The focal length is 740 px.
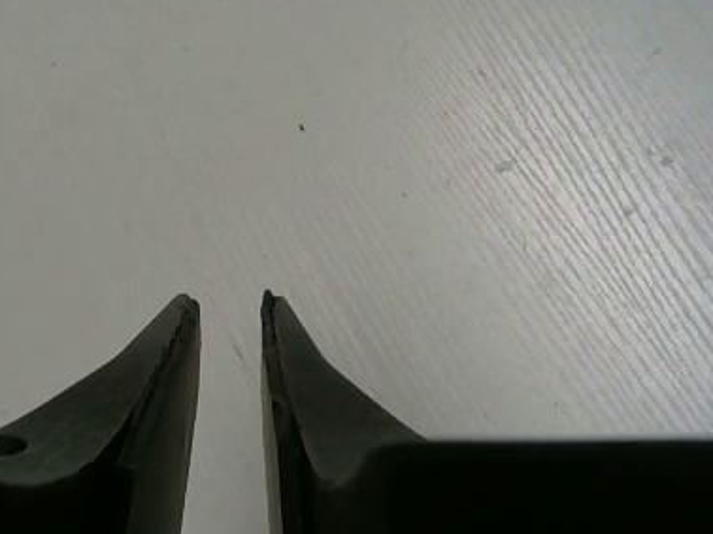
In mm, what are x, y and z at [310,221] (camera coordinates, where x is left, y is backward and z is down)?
(20, -305, -19)

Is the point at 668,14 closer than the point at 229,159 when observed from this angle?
Yes

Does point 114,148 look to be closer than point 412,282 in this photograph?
No

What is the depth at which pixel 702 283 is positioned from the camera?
0.272 metres

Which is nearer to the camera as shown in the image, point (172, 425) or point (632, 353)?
point (172, 425)

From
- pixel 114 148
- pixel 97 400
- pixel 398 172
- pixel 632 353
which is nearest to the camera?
pixel 97 400

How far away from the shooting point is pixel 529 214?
11.32 inches

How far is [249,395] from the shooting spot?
30.1 centimetres

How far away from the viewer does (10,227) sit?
33.7 cm

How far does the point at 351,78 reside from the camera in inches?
12.19

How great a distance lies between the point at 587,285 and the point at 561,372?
0.033 m

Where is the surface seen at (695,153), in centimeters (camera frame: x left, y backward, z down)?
(-12.0, -27.8, -4.1)

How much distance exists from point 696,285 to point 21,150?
0.296m

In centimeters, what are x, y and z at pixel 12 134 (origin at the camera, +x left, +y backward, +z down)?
(17.0, -34.4, -6.5)

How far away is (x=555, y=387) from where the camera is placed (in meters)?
0.278

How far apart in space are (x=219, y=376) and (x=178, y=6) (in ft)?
0.562

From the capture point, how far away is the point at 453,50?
11.88 inches

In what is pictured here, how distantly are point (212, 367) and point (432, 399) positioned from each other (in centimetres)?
9.1

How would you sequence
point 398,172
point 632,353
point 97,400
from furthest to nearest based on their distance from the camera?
point 398,172, point 632,353, point 97,400

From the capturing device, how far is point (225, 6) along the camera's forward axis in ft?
1.073

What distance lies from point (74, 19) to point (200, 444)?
0.213 m

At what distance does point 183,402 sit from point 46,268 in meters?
0.244

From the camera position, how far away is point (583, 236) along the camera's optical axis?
282 millimetres
